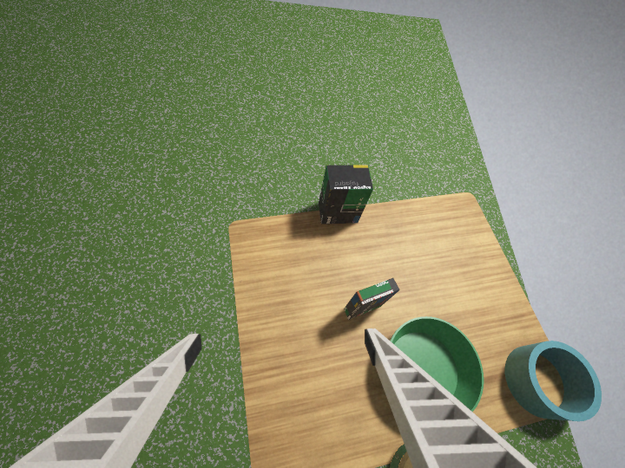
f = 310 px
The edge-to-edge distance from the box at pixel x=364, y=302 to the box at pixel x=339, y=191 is 13 centimetres.
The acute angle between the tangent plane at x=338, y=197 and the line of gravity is 0°.
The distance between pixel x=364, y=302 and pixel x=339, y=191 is 16 centimetres.
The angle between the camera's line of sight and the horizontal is 62°.
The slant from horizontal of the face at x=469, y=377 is 71°.
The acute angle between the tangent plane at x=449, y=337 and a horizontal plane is 70°.
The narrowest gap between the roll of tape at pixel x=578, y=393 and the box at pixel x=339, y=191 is 30 centimetres.
